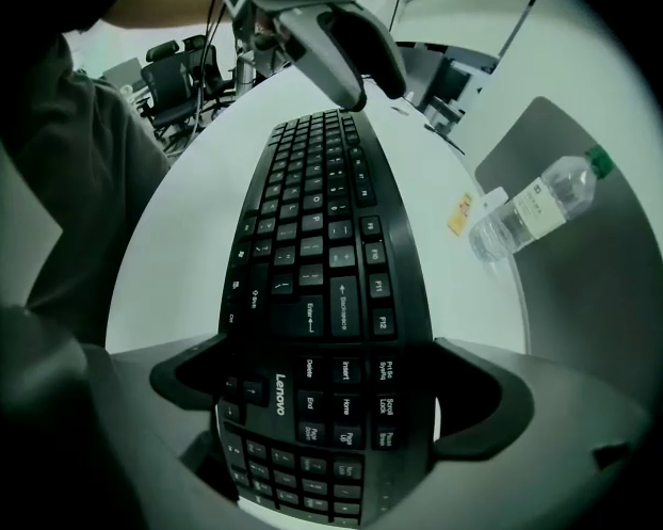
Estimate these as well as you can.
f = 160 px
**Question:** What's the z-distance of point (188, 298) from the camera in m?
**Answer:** 0.114

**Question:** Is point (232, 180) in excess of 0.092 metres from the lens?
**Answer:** Yes

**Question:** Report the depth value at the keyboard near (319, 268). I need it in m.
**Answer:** 0.106

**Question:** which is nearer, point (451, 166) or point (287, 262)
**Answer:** point (287, 262)

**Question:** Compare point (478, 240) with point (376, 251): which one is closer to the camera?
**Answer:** point (376, 251)

